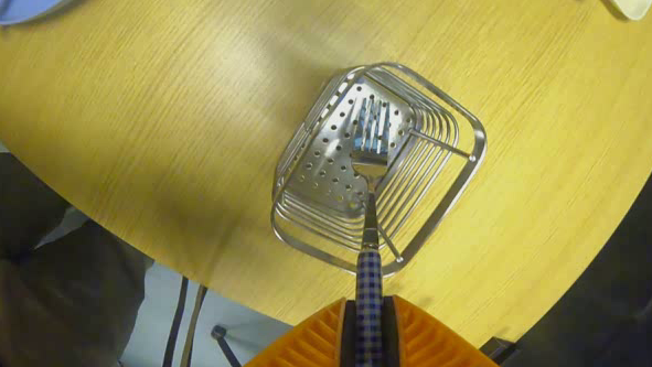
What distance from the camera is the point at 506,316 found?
13.35 inches

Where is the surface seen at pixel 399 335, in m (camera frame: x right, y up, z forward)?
(0.023, -0.060, 0.111)

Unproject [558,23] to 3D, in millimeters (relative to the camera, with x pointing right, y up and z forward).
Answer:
(200, 160, 238)

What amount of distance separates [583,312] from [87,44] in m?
0.57

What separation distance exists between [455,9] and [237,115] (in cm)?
18.3

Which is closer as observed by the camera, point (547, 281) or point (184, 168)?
point (184, 168)

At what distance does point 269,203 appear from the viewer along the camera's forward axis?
26.3cm

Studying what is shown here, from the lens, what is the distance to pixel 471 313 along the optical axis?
329mm

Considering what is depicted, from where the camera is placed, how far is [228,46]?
0.730 feet

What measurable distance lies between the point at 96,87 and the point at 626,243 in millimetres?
552

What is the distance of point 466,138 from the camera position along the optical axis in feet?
0.86

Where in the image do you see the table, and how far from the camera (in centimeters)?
[232, 38], 22.1 centimeters

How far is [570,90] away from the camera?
26.1 cm

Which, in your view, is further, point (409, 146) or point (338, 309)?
point (409, 146)

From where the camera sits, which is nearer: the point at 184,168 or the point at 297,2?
the point at 297,2

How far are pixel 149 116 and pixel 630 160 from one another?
46.7 centimetres

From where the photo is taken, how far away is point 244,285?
28.5 cm

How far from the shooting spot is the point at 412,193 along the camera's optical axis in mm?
275
